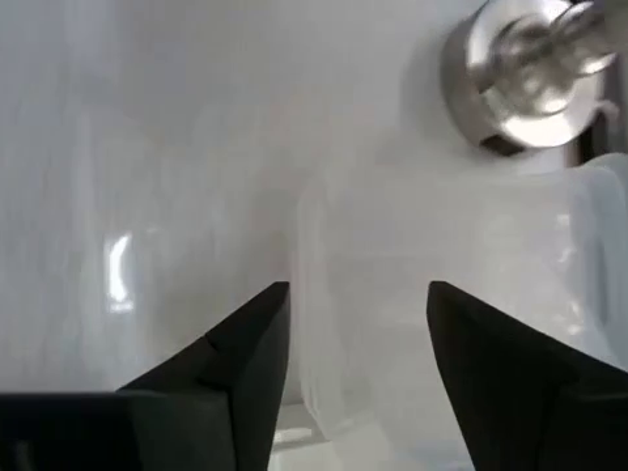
**The surface at [582, 284] vs the surface at [212, 128], which is nearer the lens?
A) the surface at [582, 284]
B) the surface at [212, 128]**
B) the surface at [212, 128]

**Depth to the surface at [475, 173], please.
A) 0.202 m
B) 0.337 m**
B) 0.337 m

**How far away does the surface at [436, 83] sit from the point where this was shot?
A) 0.333 m
B) 0.213 m
C) 0.137 m
D) 0.520 m**
A) 0.333 m

**Along the viewing direction, how far away is the surface at [550, 122]?
A) 0.314 m
B) 0.517 m**
A) 0.314 m

**depth from camera for the surface at [512, 122]
A) 0.462 m
B) 0.206 m
C) 0.308 m**
C) 0.308 m

**what depth is the surface at [414, 267] at
A) 0.149 m
B) 0.320 m
C) 0.069 m
D) 0.688 m**
B) 0.320 m

